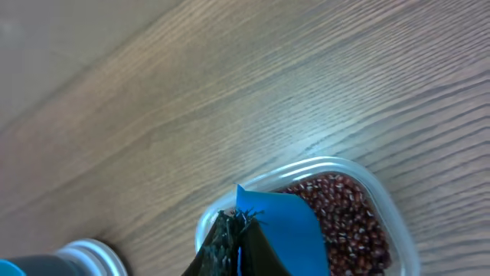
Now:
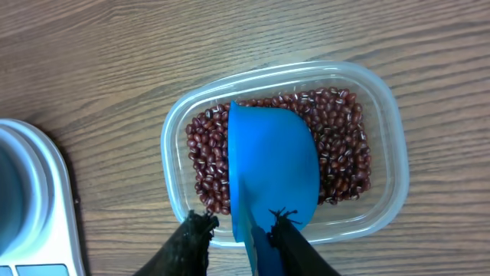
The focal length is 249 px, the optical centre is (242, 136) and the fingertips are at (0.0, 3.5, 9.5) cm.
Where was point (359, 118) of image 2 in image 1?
[360, 197]
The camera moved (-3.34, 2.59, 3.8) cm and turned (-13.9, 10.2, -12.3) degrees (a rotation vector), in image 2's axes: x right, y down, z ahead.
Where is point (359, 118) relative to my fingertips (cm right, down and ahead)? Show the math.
In image 1: (360, 197)
Lens distortion: small
With the camera's turn undone = (360, 197) rotated by (13.9, -10.2, 12.3) degrees = (299, 151)
Shift in x = 299 - 359 = -60 px
Pixels from centre = 299 - 242 = 57 px
Depth = (focal length · move right - pixels from centre · move ahead) / shift = (249 · (-3.34) - 57 · 3.8) / (-60) = (-831.66 - 216.6) / (-60) = -1048.26 / (-60) = 17.5 cm
Right of the camera = (x - centre x) · depth / focal length = (359 - 242) · 17.5 / 249 = 8.2 cm
Down from the camera = (y - centre y) · depth / focal length = (118 - 136) · 17.5 / 249 = -1.3 cm
Offset = (right, down, depth) - fingertips = (8.2, -1.3, 17.5) - (0.0, 3.5, 9.5) = (8.2, -4.8, 8.0) cm
Between the fingers? no
